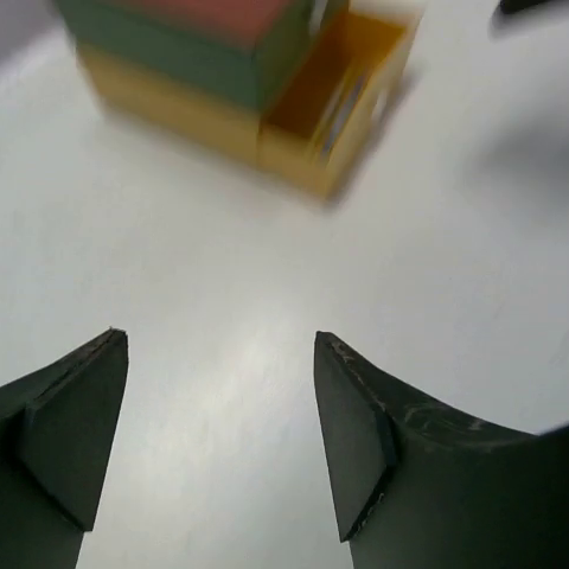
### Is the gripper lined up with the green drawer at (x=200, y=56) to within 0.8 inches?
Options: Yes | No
No

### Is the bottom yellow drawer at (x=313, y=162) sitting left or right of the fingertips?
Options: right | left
right

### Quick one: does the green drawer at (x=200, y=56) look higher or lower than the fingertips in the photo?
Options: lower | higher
higher

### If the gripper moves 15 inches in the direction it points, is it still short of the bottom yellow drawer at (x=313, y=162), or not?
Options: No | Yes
No

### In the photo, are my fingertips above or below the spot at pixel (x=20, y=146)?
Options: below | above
below

